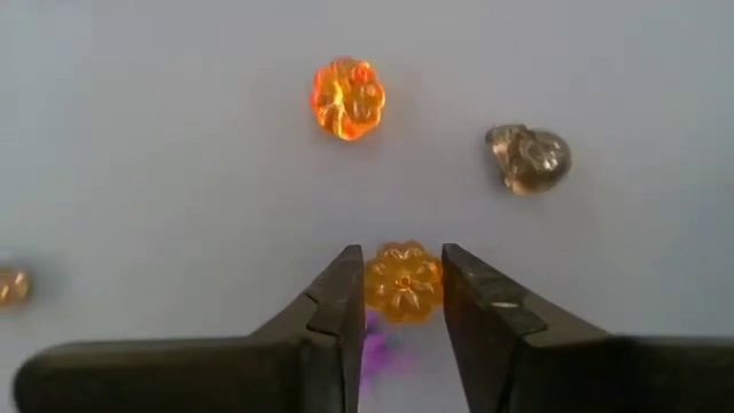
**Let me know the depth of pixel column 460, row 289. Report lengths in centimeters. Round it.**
Approx. 9 cm

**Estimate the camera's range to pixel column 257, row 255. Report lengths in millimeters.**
Approx. 121 mm

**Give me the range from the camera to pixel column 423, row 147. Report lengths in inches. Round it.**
Approx. 5 in

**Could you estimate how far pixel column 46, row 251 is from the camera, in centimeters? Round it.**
Approx. 12 cm

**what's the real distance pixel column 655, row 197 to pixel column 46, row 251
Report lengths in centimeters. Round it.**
Approx. 20 cm

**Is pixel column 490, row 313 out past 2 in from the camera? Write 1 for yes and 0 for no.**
1

